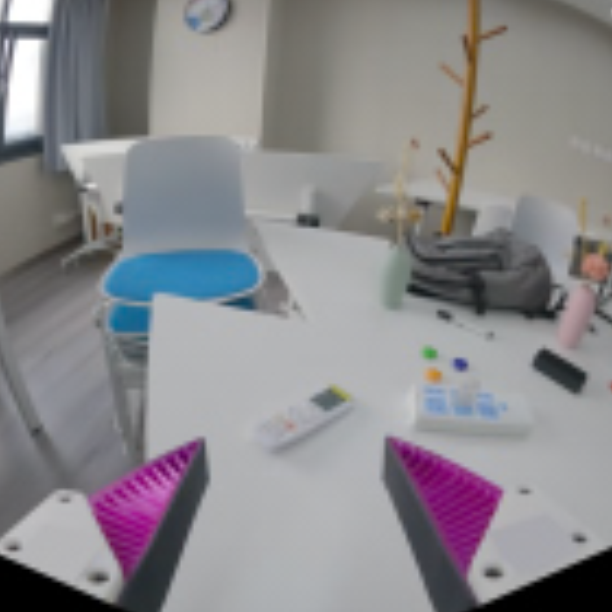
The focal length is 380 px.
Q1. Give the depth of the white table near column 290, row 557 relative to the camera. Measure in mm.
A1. 353

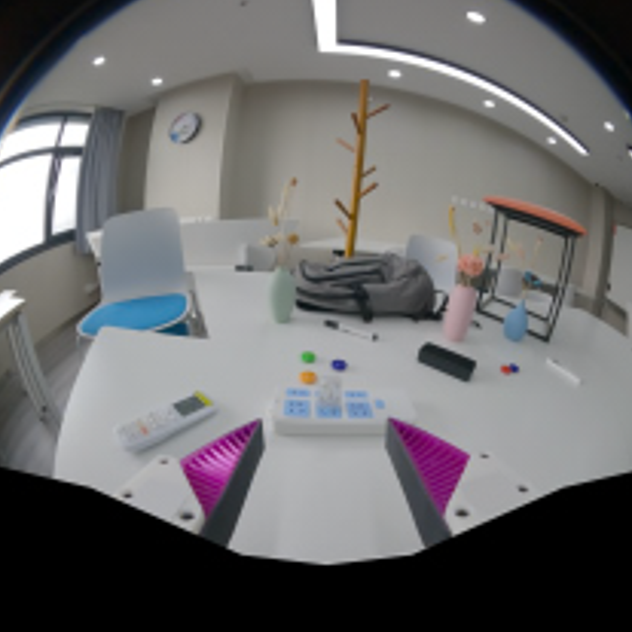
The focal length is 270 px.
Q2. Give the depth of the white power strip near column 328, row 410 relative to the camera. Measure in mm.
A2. 367

